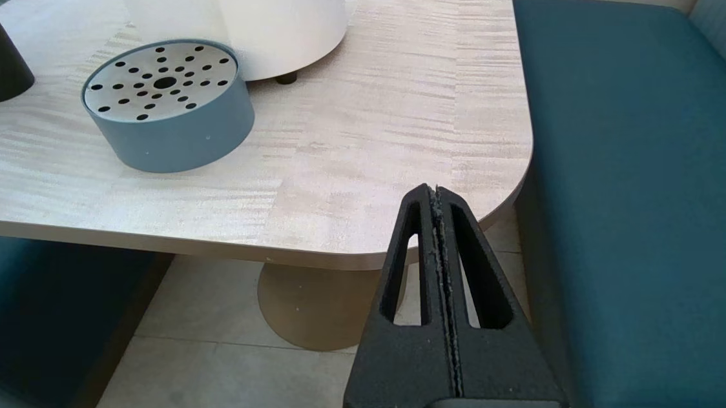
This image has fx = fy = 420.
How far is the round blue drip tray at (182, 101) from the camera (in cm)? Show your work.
Actual size ≈ 11.3 cm
Edges: (100, 129), (245, 81)
Size in the image = sqrt((245 - 100)^2 + (129 - 81)^2) = 153 px
Depth = focal length * actual size / size in the image = 420 * 11.3 / 153 = 31.0 cm
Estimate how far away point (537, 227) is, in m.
0.83
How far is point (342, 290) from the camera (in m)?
1.08
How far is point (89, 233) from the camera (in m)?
0.30
